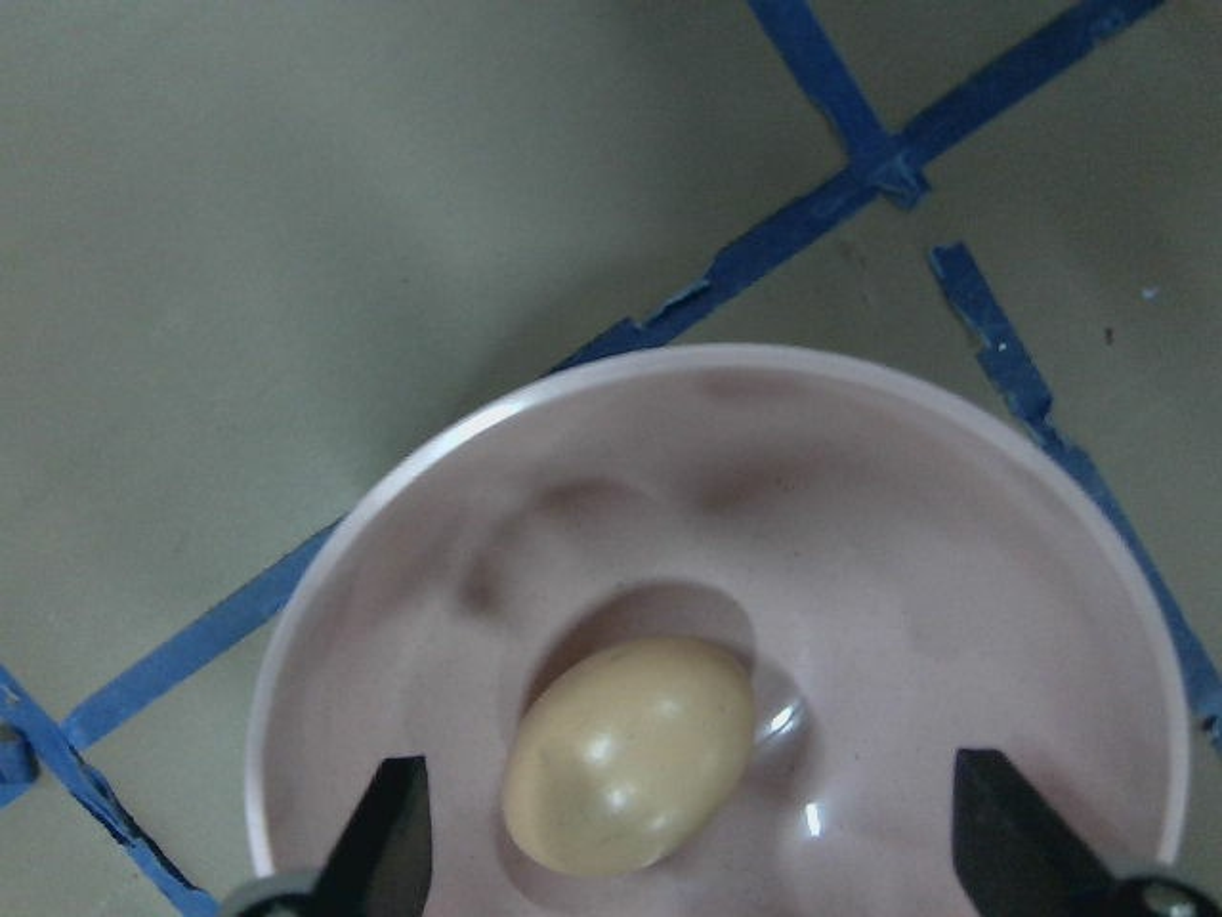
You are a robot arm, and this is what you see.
To reach the pink bowl at column 923, row 593, the egg would have to move horizontally in the image, toward the right.
Toward the egg, the pink bowl at column 923, row 593 must move in the image in this vertical direction: down.
